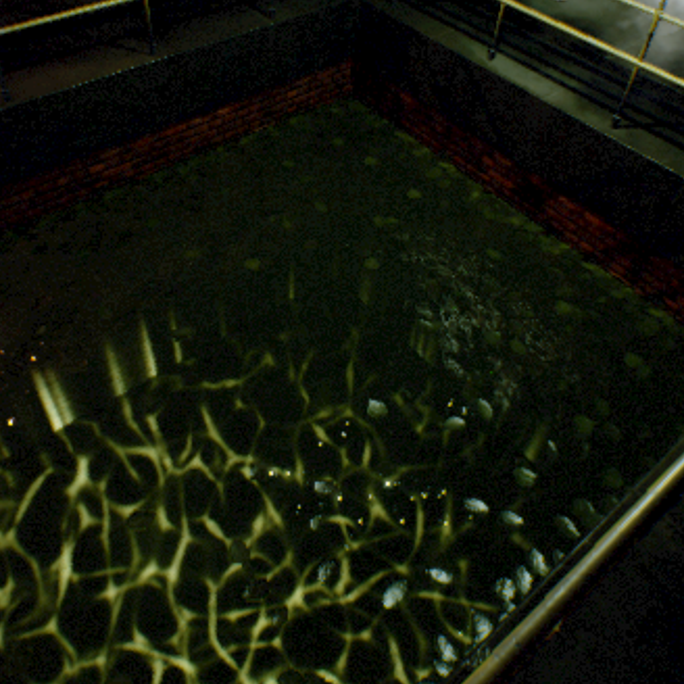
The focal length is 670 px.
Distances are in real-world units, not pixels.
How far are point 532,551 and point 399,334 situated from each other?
495 cm

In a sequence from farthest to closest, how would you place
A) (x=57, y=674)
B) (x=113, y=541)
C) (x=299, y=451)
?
(x=299, y=451) > (x=113, y=541) > (x=57, y=674)

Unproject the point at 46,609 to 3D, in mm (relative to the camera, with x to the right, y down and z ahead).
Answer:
(-3125, 2717, 7544)

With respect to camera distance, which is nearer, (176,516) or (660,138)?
(660,138)

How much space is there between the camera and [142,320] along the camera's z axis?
7.60 meters

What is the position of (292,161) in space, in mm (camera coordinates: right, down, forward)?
(-496, -1824, 6437)

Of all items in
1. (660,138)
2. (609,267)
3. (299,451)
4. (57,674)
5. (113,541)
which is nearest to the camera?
(660,138)

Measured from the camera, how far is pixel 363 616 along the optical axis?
7711 mm

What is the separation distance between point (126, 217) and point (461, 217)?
11.2 ft

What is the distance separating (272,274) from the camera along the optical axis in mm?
8646

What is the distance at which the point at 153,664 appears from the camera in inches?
294

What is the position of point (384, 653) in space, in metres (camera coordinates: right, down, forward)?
(0.39, 2.98, 7.39)

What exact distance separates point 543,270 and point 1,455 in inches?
241

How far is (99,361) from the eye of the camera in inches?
299

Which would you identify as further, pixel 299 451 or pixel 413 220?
pixel 299 451

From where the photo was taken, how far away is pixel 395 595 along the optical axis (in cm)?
414

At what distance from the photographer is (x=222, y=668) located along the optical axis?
745cm

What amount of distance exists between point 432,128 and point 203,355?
164 inches

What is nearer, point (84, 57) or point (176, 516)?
point (84, 57)

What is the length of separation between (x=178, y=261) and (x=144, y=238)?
0.63 m

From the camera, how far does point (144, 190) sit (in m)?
6.29

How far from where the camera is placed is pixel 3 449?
756 centimetres

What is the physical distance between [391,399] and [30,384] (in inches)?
171
